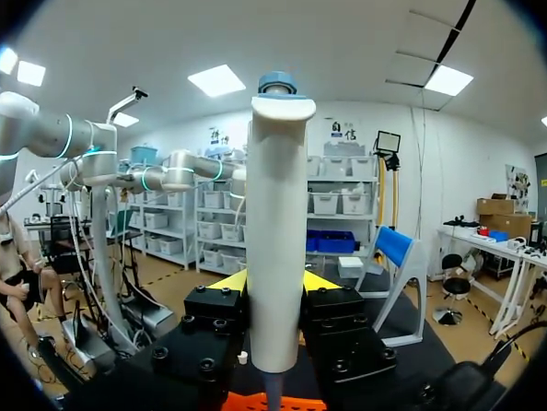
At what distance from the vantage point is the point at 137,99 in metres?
0.64

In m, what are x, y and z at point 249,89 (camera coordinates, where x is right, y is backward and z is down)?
(-0.355, -2.419, -1.650)

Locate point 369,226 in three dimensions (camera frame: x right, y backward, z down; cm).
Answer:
(130.0, -239.7, 28.6)

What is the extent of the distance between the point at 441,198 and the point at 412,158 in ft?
2.60

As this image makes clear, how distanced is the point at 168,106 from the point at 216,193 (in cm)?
188.8

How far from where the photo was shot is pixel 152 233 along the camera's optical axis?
3205 mm

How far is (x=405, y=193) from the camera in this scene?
89.66 inches

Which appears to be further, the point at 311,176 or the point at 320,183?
the point at 320,183

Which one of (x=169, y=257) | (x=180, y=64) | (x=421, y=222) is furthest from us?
(x=169, y=257)

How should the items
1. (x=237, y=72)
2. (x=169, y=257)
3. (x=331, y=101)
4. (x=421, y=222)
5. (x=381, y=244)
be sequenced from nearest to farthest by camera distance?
(x=381, y=244)
(x=237, y=72)
(x=421, y=222)
(x=331, y=101)
(x=169, y=257)

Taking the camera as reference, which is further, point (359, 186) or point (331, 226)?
point (331, 226)

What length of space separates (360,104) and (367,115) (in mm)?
211

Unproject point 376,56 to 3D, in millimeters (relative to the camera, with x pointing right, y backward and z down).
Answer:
(1093, -1395, -1578)

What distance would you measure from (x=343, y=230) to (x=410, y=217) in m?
1.03

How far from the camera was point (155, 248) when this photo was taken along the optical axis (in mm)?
2953

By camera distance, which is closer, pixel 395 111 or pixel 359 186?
pixel 359 186

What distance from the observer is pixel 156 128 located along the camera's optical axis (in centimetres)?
360.7

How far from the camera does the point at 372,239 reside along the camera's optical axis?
2.32 meters

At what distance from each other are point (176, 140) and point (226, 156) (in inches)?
68.05

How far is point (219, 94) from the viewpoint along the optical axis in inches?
94.84

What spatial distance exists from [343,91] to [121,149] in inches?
219.94

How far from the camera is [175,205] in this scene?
2687mm

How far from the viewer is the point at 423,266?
0.30 meters
